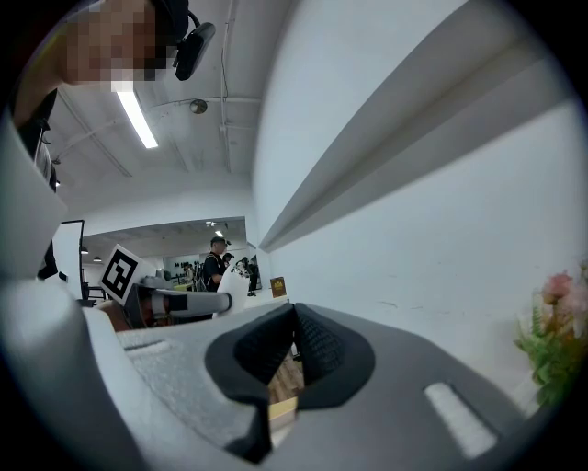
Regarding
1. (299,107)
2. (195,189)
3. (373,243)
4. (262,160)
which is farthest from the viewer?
(195,189)

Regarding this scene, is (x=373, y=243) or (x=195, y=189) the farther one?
(x=195, y=189)

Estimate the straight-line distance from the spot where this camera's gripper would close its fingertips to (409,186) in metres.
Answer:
0.443

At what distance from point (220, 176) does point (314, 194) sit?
2.915 m

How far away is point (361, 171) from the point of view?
47.8cm

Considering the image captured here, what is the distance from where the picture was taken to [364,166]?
461mm

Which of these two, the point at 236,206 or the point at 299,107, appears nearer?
the point at 299,107

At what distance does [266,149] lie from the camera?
1209mm

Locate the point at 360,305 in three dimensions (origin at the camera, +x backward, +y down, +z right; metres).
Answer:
(-0.527, 0.309, 0.288)

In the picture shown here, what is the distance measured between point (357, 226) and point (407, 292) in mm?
301

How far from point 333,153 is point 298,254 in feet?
2.912

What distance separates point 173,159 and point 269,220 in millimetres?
2858

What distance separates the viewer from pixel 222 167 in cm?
279.7

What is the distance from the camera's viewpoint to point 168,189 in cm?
236.0

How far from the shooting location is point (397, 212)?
36.7 cm

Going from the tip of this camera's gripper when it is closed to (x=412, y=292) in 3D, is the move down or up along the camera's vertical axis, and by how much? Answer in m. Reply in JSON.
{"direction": "down", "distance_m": 0.120}

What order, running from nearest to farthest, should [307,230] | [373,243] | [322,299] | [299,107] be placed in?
1. [373,243]
2. [299,107]
3. [322,299]
4. [307,230]

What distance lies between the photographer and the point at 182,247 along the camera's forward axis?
4.749 metres

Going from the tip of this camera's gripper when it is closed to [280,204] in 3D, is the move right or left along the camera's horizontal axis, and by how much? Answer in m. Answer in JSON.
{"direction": "left", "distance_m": 0.081}

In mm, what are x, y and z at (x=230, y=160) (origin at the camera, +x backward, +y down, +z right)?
(-2458, -1487, -1284)

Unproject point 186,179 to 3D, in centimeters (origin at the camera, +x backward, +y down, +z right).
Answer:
(-252.3, -121.4, -238.1)

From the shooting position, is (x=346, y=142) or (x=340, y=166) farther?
(x=340, y=166)

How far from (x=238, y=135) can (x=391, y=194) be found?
249.5cm

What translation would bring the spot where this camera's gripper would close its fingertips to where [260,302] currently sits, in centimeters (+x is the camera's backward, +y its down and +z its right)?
(-143.4, 75.9, -39.4)

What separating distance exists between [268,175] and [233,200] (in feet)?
6.265

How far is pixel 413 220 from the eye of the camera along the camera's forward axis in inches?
12.54

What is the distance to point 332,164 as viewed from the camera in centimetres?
46.9
